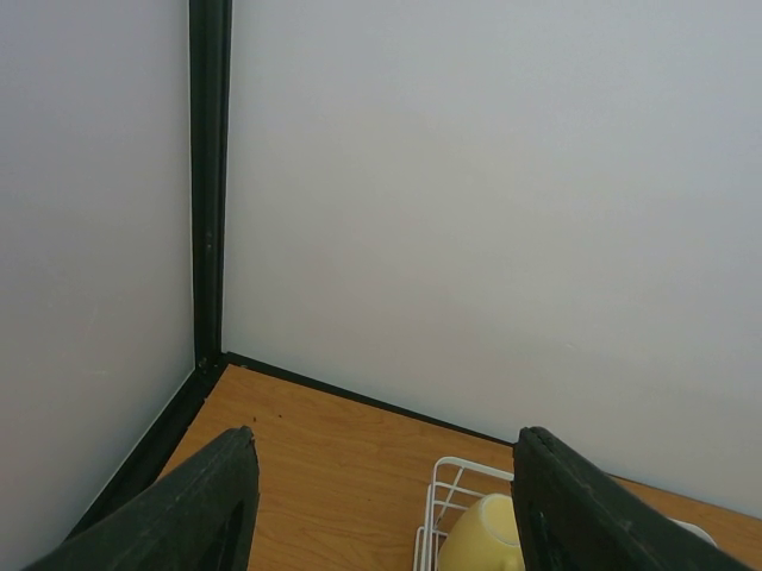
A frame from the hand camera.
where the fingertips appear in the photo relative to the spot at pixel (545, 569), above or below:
above
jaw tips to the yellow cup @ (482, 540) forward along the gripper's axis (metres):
0.23
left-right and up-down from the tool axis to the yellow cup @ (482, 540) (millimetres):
97 right; 336 down
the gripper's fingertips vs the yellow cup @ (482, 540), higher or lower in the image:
higher
